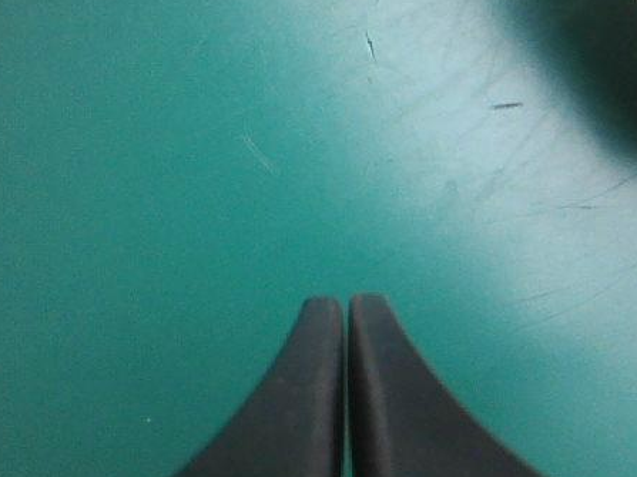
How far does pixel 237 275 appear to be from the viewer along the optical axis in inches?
9.62

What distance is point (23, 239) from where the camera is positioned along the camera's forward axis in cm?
25.7

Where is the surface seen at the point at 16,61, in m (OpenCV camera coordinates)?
(-0.109, -0.064, 0.254)

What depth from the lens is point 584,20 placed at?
221 millimetres

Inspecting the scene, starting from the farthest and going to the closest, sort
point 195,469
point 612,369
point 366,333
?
point 612,369 > point 366,333 > point 195,469

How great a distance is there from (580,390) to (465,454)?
0.17m

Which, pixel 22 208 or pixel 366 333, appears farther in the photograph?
pixel 22 208

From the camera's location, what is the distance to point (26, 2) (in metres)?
0.25

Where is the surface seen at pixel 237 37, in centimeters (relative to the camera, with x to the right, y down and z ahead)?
(-2.8, -7.0, 24.0)

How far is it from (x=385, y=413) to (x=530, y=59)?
0.17 metres

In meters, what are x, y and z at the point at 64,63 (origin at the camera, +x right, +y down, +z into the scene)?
(-0.091, -0.063, 0.251)

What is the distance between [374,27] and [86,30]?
0.10 m

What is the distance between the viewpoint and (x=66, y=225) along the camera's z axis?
25.4cm

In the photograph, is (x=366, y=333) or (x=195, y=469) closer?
(x=195, y=469)

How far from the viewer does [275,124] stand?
24.0 cm

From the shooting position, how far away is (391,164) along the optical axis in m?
0.23

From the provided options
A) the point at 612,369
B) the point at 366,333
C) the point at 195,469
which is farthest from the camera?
the point at 612,369

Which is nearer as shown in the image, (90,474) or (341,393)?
(341,393)

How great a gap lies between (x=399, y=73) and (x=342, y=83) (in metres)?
0.02

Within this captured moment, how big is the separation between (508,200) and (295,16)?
95 millimetres

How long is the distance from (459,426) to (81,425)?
0.673 ft

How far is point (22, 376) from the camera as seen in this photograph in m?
0.26

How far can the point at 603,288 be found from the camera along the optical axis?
8.85 inches
